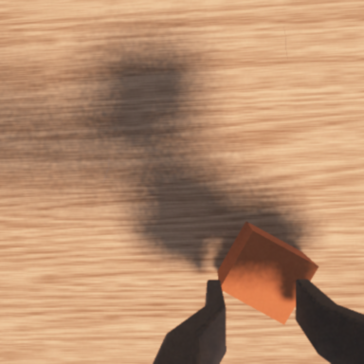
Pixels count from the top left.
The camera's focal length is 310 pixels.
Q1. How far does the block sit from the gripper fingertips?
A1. 2 centimetres

